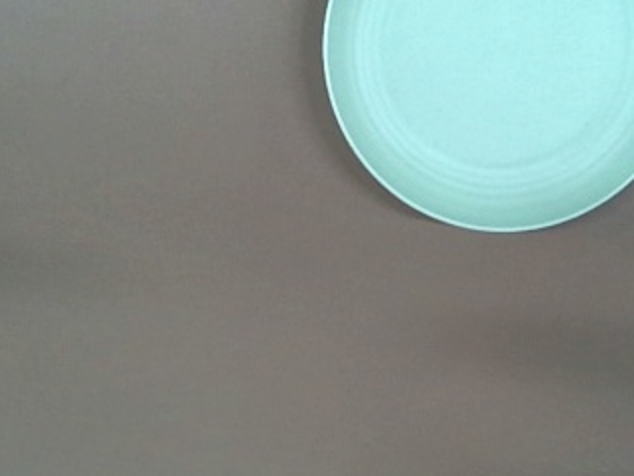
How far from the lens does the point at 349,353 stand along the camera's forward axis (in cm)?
54.2

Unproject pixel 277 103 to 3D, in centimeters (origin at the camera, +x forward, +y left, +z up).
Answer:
(50.1, 2.5, 8.7)

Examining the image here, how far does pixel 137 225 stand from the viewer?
1.743ft

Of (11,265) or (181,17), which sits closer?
(181,17)

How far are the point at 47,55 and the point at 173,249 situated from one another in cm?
14.7

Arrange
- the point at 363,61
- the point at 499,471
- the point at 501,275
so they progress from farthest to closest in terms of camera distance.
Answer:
1. the point at 499,471
2. the point at 501,275
3. the point at 363,61

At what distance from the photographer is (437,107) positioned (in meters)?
0.485

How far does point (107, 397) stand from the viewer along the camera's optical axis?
568 mm

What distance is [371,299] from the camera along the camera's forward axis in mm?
530

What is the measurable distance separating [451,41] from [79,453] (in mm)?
394

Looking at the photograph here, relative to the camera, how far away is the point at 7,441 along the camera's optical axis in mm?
584

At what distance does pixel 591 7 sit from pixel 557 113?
67 mm

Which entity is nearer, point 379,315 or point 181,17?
point 181,17

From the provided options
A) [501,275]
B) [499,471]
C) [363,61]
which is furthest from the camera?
[499,471]

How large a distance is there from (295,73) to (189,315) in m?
0.182

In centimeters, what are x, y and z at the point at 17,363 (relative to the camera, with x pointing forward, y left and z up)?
(56.6, 21.1, -8.8)

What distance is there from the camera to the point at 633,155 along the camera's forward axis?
47.1 cm

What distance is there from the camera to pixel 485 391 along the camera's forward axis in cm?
53.9

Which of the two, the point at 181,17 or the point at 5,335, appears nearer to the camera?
the point at 181,17

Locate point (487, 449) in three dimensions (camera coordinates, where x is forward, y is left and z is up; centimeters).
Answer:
(55.0, -12.3, -15.2)

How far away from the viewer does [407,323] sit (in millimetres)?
532

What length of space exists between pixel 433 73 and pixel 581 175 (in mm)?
115

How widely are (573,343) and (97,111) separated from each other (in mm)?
354
